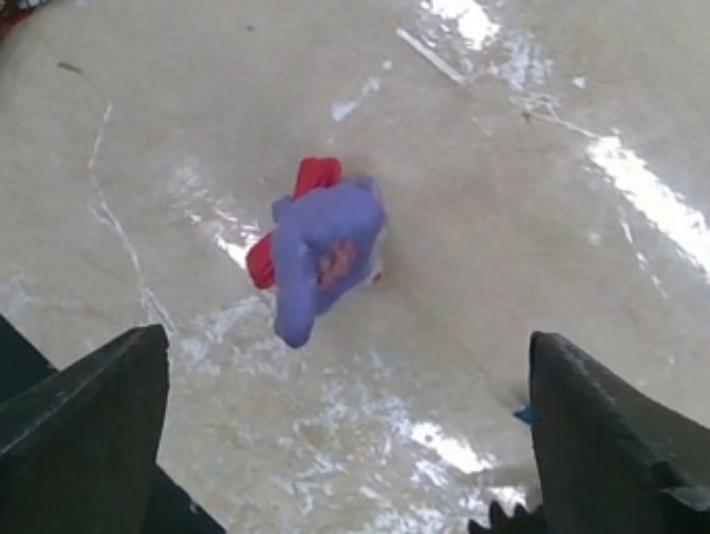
the spot at pixel column 577, row 109 distance from viewpoint:
0.250 m
lens-to-spot at pixel column 679, row 313 distance:
0.253 m
the spot at pixel column 105, row 524/the spot at pixel column 583, row 285 closer to camera:
The spot at pixel column 105, row 524
the spot at pixel column 89, row 51 depth from viewpoint:
0.265 m
the spot at pixel column 369, row 488 camera depth:
0.270 m
d(the spot at pixel column 679, row 313, the spot at pixel column 105, row 524):
0.192 m
range the spot at pixel column 583, row 285 to the spot at pixel column 577, row 109:
0.055 m
